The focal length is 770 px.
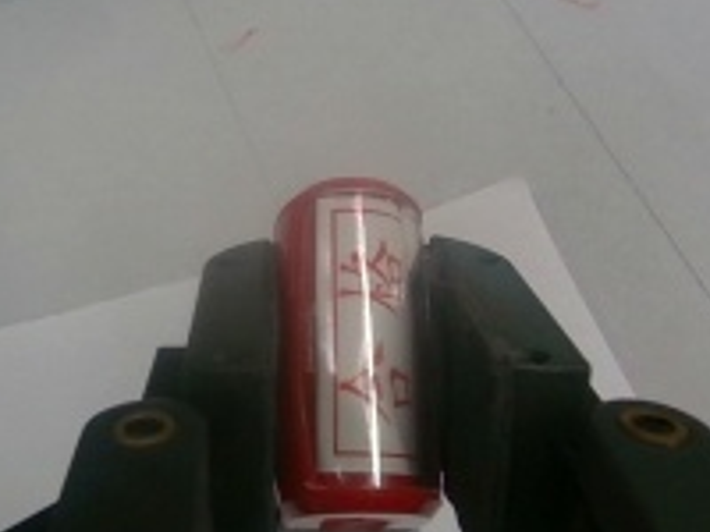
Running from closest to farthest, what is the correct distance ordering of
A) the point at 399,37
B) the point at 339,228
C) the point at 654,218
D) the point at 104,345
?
the point at 339,228, the point at 104,345, the point at 654,218, the point at 399,37

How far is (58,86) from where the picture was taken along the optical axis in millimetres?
210

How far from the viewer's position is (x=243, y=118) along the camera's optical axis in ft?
0.69

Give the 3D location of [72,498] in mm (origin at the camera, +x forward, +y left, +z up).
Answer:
(59, 22, -18)

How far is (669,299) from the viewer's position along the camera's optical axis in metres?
0.20

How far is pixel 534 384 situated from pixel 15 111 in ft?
0.59

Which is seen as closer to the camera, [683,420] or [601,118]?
[683,420]

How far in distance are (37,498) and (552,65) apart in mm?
180

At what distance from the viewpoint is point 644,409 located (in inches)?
2.98

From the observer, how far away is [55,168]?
0.650ft

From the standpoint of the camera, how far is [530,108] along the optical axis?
22.2cm

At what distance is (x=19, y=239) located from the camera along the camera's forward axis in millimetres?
188

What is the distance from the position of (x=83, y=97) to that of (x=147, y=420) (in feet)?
0.53

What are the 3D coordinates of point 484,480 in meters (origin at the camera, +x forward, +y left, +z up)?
(0.079, -0.013, -0.022)

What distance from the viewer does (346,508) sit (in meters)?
0.09

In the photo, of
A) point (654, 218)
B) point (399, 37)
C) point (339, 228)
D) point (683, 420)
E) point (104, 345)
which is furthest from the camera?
point (399, 37)

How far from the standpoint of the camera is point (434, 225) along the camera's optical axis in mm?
199

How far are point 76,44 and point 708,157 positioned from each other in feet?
0.59

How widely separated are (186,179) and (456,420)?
0.437 ft

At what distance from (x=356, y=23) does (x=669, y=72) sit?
0.302 ft

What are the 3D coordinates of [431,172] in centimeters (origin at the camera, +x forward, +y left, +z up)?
(20.9, -2.0, 2.5)

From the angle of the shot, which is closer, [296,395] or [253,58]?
[296,395]

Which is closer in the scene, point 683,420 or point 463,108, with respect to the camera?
point 683,420
